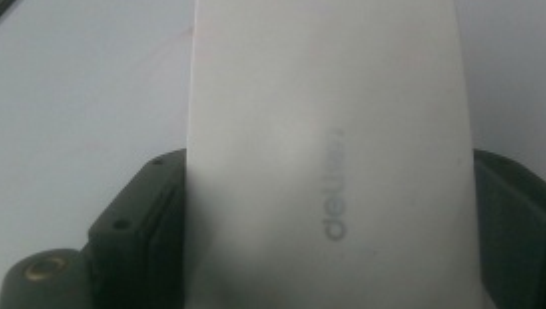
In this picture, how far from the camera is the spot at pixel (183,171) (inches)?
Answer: 3.6 inches
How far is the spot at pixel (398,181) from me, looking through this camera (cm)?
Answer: 8.9 centimetres
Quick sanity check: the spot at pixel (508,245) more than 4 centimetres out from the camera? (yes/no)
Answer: yes
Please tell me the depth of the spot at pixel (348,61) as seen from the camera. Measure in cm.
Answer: 9.5 centimetres
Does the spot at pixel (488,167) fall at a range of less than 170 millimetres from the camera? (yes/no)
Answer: yes
